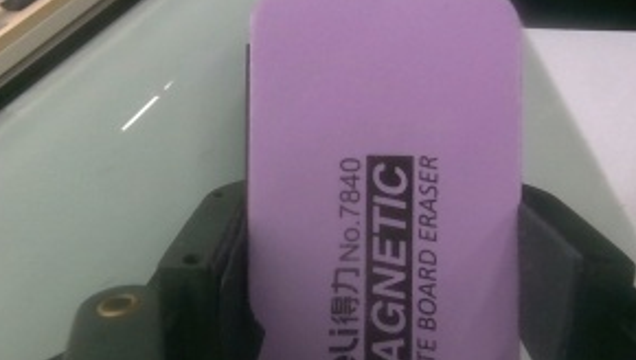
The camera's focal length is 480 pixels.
the depth at the purple whiteboard eraser at <389, 218>, in cm? Just the number.
=> 8.4
Say the depth of the spot at pixel <490, 108>. Give it in cm. Just the number.
=> 8.6
Tell me if the spot at pixel <555, 49> is nearer to the camera than 80 cm. Return a boolean.
=> true
Checking: how far is the spot at pixel <358, 189> from my camera right now, in cm? Just the number.
=> 8.4
How far is the purple whiteboard eraser at <389, 218> to the spot at pixel <284, 84>, in cm? Just the number.
=> 3.0
Please determine how far apart the spot at pixel <479, 196> and the spot at pixel <450, 242> are. Give it in cm. Just the number.
=> 1.0
